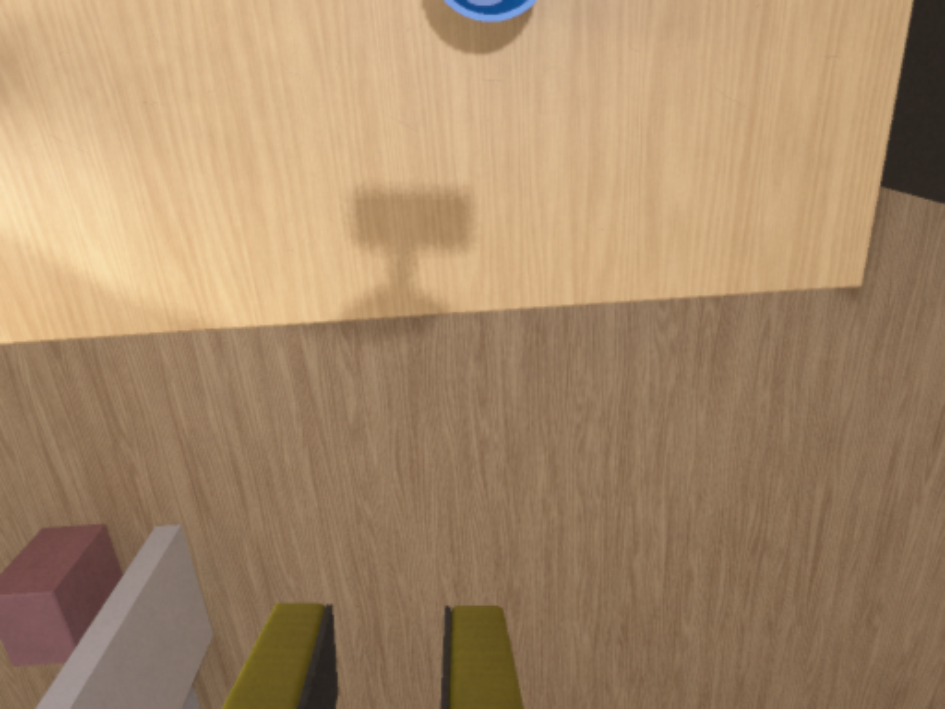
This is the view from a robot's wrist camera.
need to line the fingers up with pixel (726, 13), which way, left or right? Right.
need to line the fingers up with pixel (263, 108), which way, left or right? Left.
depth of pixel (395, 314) About 469 mm.
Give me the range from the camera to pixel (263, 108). About 413 mm.
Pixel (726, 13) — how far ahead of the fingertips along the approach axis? About 366 mm.
